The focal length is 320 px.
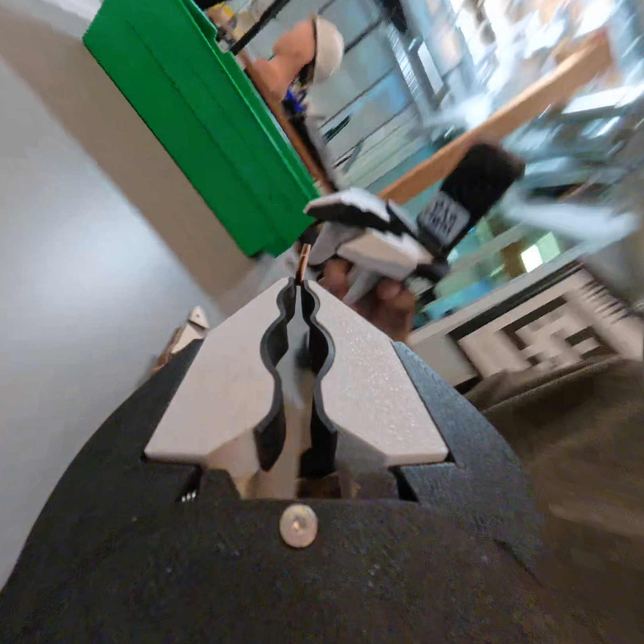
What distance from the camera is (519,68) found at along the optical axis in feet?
10.502

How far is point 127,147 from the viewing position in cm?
26.2

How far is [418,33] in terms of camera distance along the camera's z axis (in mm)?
4166

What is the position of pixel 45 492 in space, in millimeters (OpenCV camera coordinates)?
(-95, 58, 106)

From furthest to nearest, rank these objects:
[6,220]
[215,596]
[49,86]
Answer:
[49,86]
[6,220]
[215,596]

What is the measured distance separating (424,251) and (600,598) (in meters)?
0.221

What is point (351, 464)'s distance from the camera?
7.3 centimetres

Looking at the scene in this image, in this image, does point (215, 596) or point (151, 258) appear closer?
point (215, 596)

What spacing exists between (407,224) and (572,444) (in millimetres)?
209

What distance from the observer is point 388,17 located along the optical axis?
2.492 meters

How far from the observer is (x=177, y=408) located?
73 millimetres

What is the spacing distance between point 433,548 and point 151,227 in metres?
0.260

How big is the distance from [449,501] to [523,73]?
177.85 inches

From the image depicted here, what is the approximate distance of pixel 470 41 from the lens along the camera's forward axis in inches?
137.07

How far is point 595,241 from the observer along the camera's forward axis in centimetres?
276.9

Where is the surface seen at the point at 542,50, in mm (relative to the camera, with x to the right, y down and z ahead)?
(1631, -2025, 2382)

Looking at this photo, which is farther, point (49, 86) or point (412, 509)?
point (49, 86)

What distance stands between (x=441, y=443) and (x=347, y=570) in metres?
0.032

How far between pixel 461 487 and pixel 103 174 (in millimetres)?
277

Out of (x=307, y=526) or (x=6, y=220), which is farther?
(x=6, y=220)

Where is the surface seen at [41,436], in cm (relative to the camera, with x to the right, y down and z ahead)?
(-10.3, 4.2, 11.2)

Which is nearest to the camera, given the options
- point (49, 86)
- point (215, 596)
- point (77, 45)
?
point (215, 596)

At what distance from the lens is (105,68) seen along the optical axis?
0.294m
